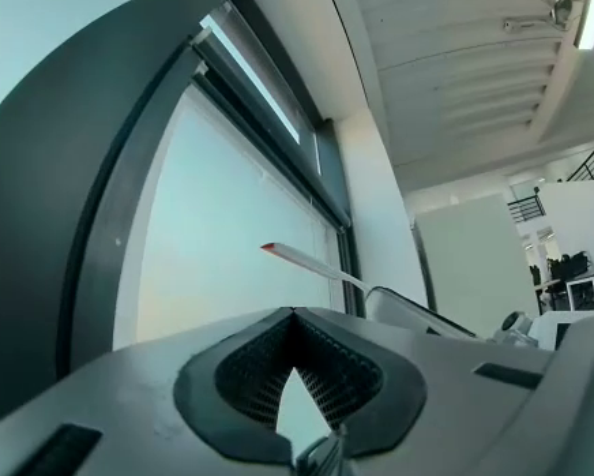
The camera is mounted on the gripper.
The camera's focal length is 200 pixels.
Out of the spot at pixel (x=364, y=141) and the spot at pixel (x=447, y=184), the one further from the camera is the spot at pixel (x=447, y=184).
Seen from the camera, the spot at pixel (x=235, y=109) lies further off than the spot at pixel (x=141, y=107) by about sixteen centimetres.
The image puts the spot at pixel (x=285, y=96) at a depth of eighty-seven centimetres.
